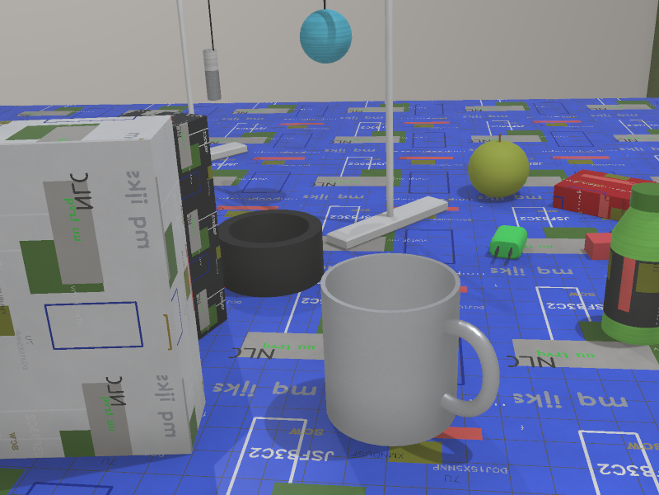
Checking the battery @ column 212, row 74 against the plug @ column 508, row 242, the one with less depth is the plug.
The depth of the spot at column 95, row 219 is 41.4 cm.
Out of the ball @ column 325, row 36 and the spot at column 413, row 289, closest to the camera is the spot at column 413, row 289.
